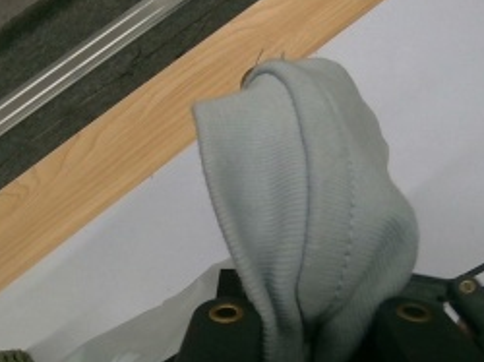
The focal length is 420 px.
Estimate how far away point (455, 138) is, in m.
0.379
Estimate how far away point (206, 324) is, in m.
0.073
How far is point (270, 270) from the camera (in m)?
0.081
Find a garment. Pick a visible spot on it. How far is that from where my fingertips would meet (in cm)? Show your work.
Where the fingertips would meet: at (285, 250), depth: about 11.4 cm
Garment: at (316, 217), depth: about 7.9 cm
Ahead = object depth - fingertip depth = 7.9 - 11.4 = -3.5 cm
Right of the fingertips: about 0.3 cm
Down from the fingertips: about -0.8 cm
Straight-line distance = sqrt(ahead^2 + right^2 + down^2) = sqrt((-3.5)^2 + 0.3^2 + (-0.8)^2) = 3.6 cm
